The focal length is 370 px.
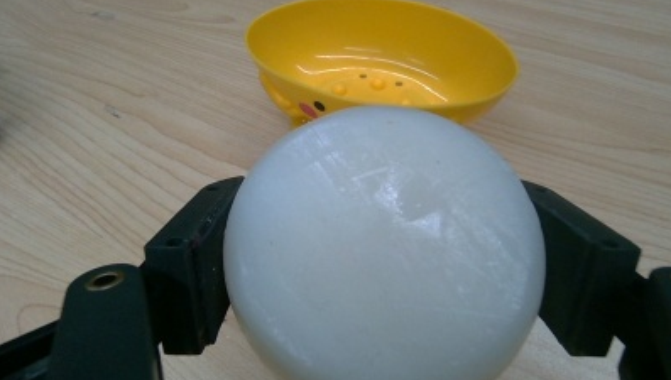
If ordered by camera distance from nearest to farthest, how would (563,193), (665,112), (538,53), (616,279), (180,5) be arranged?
(616,279), (563,193), (665,112), (538,53), (180,5)

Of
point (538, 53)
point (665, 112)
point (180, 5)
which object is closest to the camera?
point (665, 112)

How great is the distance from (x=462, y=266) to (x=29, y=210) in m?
0.234

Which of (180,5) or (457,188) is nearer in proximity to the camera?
(457,188)

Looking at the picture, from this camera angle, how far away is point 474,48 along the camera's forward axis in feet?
0.571

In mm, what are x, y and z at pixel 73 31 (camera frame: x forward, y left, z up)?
(299, 214, 130)

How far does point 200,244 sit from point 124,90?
230 millimetres

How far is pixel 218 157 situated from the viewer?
210mm

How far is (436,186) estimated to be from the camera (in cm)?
7.2

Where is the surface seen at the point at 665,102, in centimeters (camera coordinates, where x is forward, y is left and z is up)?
(20.7, -19.0, 5.1)

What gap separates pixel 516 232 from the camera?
0.072 meters

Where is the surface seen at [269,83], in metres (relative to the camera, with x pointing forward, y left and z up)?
(0.173, 0.031, 0.050)

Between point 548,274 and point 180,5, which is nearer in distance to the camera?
point 548,274

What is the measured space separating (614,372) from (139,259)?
0.208 m

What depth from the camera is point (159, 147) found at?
219 millimetres

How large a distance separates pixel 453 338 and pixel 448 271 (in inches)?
0.46

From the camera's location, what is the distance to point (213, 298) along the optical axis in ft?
0.251

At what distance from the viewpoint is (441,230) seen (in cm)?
6.9

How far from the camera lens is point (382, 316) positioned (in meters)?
0.065

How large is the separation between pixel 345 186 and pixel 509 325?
0.130 ft

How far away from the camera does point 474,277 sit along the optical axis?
0.067 metres

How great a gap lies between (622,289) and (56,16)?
41.9 cm

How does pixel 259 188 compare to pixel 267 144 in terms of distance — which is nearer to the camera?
pixel 259 188
